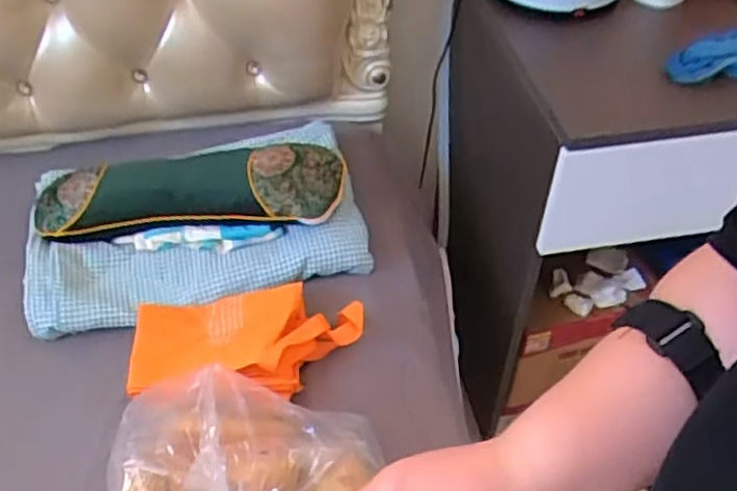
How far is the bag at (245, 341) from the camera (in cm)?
88.4
